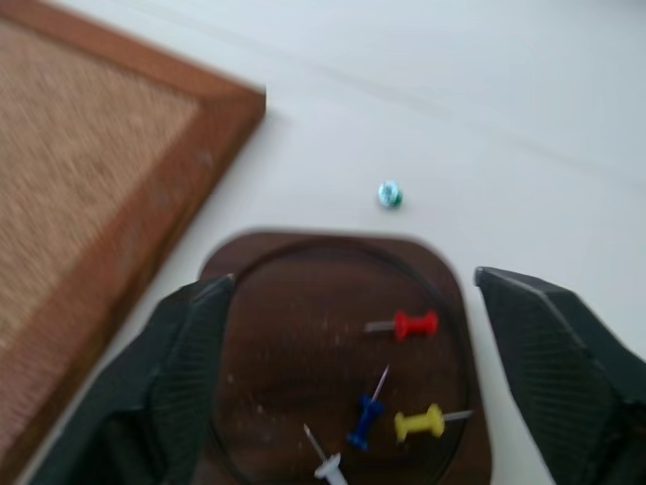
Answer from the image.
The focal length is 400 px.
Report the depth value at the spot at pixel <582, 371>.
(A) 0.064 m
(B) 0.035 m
A
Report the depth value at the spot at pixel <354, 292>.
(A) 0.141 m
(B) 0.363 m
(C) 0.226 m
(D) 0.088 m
A
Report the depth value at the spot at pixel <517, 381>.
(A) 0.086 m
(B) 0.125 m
A
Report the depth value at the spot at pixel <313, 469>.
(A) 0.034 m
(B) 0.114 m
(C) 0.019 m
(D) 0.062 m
B
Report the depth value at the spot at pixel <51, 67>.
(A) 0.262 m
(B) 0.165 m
B
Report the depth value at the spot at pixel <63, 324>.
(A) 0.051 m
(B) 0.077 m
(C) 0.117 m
C
